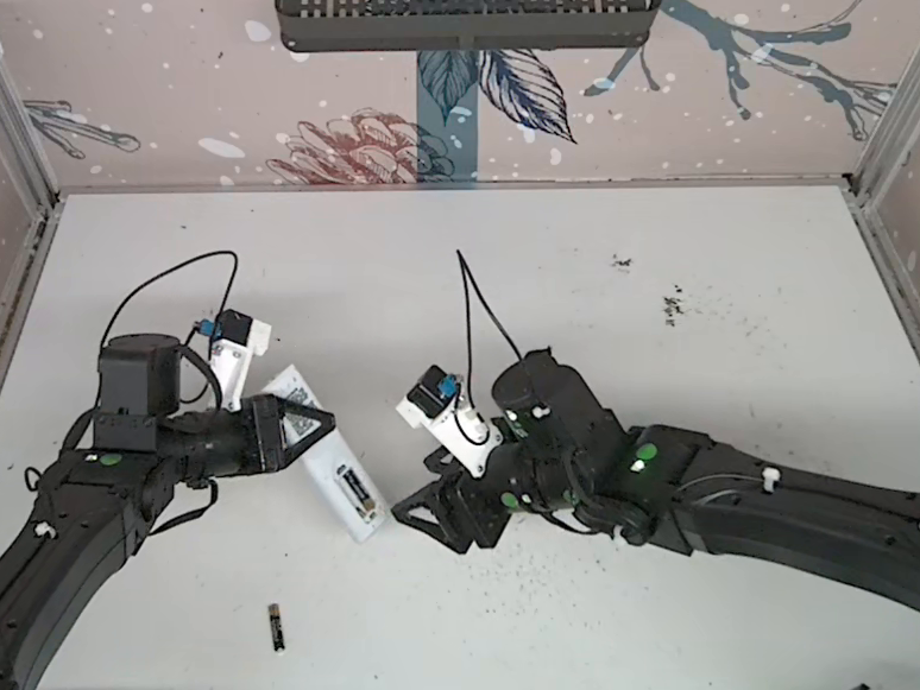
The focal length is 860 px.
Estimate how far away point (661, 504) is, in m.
0.583
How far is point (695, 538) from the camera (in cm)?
58.9
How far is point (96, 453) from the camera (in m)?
0.653
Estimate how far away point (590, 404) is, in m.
0.650
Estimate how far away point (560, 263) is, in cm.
115.6
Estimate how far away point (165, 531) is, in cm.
70.3
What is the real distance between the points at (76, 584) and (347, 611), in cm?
38.1
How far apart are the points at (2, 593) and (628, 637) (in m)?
0.590
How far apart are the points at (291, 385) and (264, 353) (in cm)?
4.2
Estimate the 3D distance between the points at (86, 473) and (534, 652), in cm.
47.1
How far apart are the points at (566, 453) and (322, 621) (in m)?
0.370
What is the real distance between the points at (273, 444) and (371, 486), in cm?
12.7
